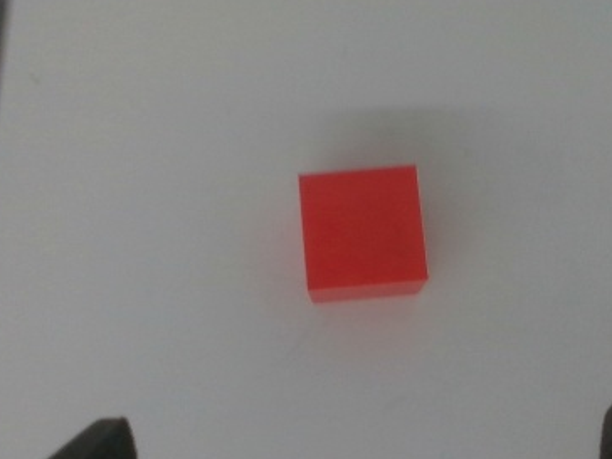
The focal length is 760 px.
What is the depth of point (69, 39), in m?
0.385
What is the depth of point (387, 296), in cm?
35.0
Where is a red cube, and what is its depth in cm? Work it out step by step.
Pixel: (364, 244)
Edge pixels: (305, 239), (420, 228)
Size in the image = √((420 - 305)² + (239 - 228)²) = 116 px
True size ≈ 4.7 cm
Depth = focal length × true size / size in the image = 760 × 4.7 / 116 = 30.8 cm
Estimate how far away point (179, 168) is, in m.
0.370
